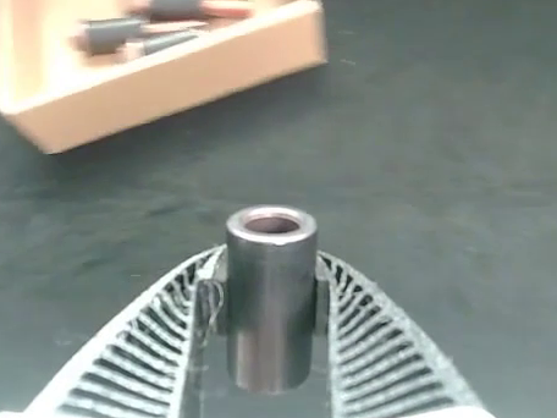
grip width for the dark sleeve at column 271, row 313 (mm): 20
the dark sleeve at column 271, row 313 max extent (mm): 42
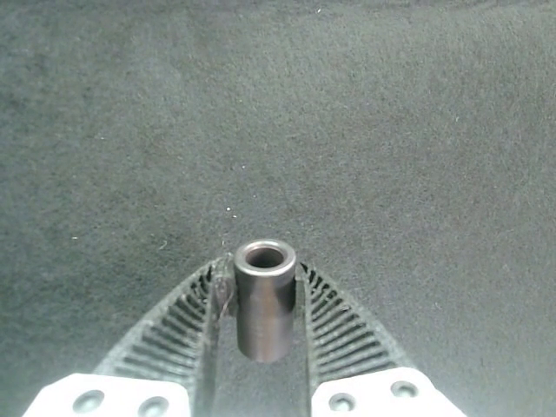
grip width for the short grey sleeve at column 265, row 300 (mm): 18
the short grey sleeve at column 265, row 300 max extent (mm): 41
